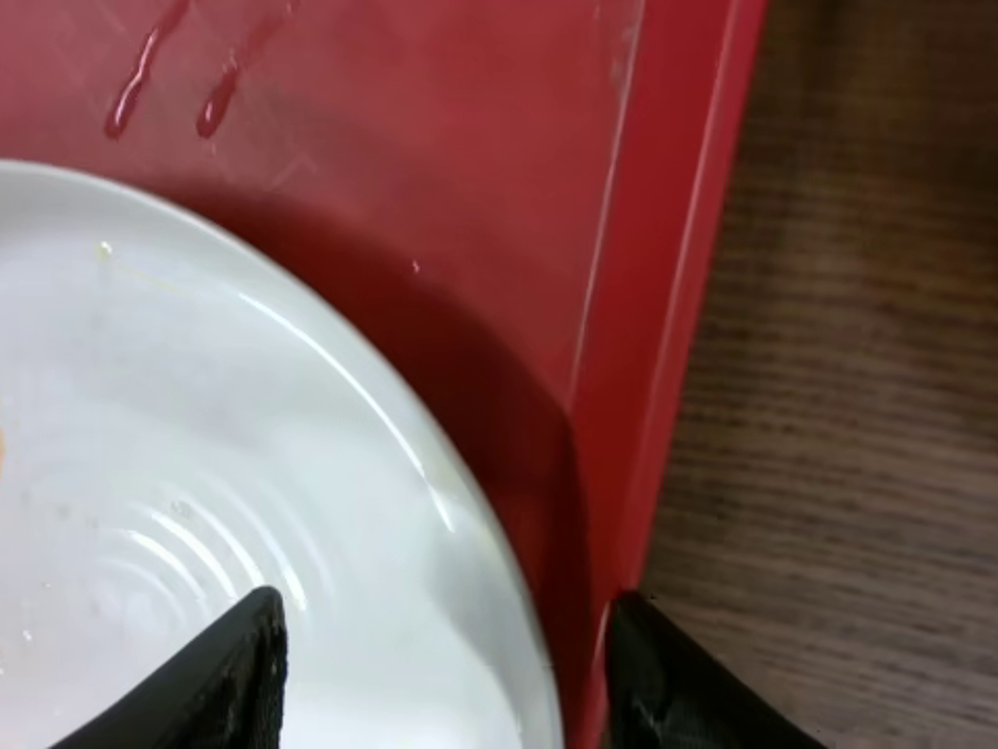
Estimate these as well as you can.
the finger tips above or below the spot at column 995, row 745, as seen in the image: Above.
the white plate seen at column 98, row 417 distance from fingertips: 76 mm.
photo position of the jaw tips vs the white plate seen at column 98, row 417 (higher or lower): Lower.
